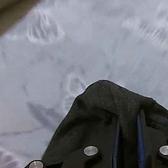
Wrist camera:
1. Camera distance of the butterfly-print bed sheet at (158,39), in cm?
24.8 centimetres
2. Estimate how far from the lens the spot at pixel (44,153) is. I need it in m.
0.170 metres
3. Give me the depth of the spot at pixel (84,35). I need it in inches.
10.1 inches
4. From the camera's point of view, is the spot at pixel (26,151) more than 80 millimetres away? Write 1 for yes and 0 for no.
1
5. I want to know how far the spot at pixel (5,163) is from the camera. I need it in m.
0.167 metres
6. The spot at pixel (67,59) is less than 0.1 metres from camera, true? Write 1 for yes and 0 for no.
0
